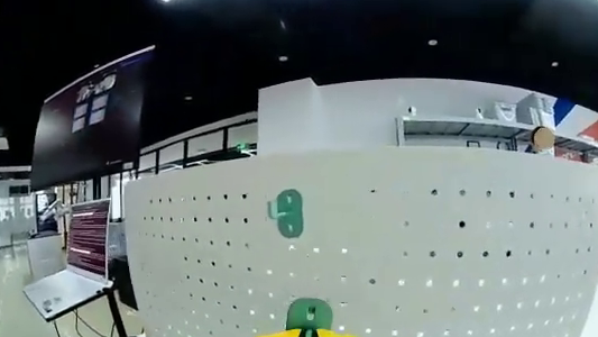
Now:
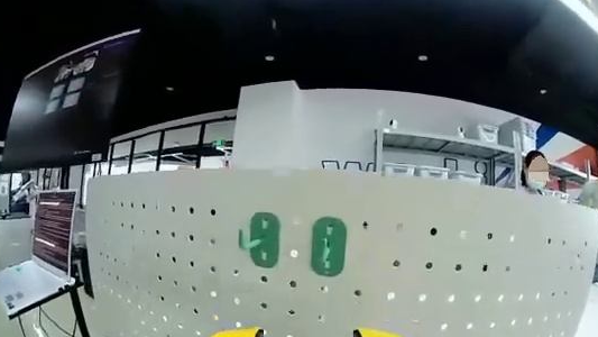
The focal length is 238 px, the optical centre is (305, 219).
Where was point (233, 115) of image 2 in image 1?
[254, 117]
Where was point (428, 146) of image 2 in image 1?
[448, 130]
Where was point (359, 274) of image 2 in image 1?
[374, 236]
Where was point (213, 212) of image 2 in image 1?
[244, 196]
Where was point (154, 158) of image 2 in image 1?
[179, 168]
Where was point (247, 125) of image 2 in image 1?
[269, 126]
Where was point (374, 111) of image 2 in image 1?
[393, 101]
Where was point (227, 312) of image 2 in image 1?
[260, 284]
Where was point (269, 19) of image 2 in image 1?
[278, 21]
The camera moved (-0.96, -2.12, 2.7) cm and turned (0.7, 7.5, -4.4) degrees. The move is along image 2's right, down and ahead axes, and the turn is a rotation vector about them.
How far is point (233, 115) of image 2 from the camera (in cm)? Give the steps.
In image 1: (254, 117)
Lens distortion: too large to triangulate
Depth ≈ 335.3 cm
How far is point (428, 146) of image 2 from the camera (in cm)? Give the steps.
In image 1: (448, 130)
Lens distortion: too large to triangulate
Depth ≈ 214.2 cm
